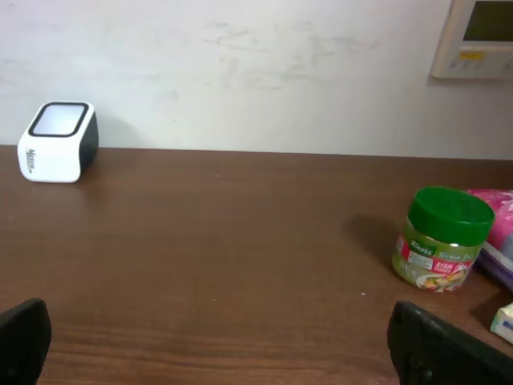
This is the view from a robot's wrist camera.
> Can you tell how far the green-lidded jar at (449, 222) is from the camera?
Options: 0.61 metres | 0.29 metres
0.29 metres
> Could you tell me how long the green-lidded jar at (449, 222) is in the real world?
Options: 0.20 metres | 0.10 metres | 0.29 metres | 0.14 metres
0.10 metres
